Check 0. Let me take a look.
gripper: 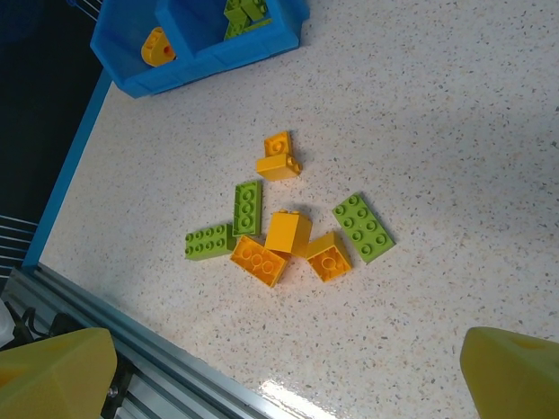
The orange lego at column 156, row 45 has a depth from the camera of 56.1 centimetres.
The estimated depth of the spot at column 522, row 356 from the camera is 7.1 centimetres.
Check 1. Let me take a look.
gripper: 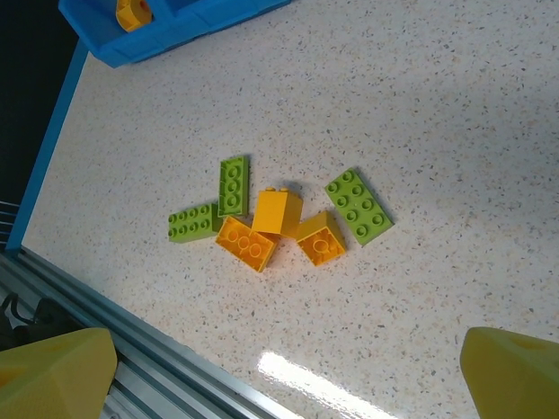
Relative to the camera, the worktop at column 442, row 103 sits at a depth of 29.4 centimetres.
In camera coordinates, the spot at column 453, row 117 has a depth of 28.7 centimetres.
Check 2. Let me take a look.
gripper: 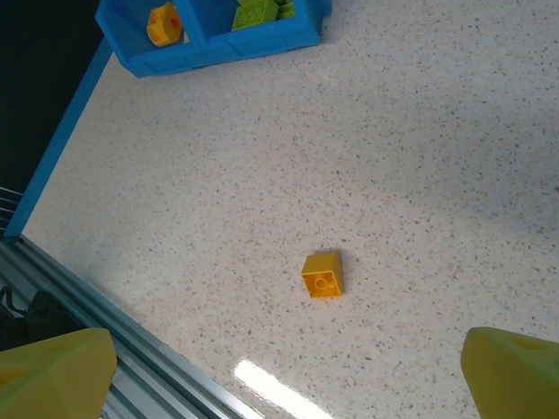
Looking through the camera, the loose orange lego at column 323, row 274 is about 32.8 centimetres away.
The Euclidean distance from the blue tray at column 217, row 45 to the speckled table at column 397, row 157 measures 26.6 centimetres.
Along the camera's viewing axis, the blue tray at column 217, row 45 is 44.4 centimetres out.
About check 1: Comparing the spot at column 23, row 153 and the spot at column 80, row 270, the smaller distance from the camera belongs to the spot at column 80, row 270.
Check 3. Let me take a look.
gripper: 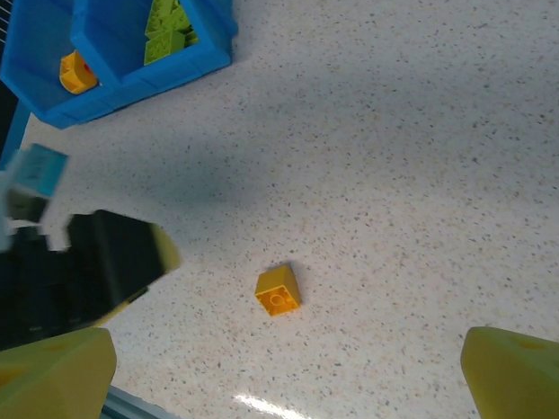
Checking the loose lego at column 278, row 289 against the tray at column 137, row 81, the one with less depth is the loose lego.
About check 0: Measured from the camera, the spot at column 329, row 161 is 38.3 centimetres away.
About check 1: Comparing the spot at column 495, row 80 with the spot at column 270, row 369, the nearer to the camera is the spot at column 495, row 80.
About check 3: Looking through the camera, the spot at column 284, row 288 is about 31.3 centimetres away.
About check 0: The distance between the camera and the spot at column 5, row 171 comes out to 64.4 centimetres.
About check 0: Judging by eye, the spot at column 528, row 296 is 26.0 centimetres from the camera.
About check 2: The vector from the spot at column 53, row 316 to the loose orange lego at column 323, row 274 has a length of 40.3 centimetres.
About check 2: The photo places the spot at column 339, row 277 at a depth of 32.8 centimetres.
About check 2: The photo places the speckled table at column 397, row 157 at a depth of 35.0 centimetres.
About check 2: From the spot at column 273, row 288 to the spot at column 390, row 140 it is 19.4 centimetres.
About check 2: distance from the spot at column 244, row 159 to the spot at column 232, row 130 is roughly 5.1 centimetres
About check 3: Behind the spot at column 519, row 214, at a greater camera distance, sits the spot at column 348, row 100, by 8.9 centimetres.
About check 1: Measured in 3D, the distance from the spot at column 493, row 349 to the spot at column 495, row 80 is 26.8 centimetres.
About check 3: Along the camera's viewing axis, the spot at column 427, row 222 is 29.9 centimetres out.
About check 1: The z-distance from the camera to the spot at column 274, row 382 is 31.4 centimetres.
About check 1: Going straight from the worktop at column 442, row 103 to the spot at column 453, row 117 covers 1.6 centimetres.
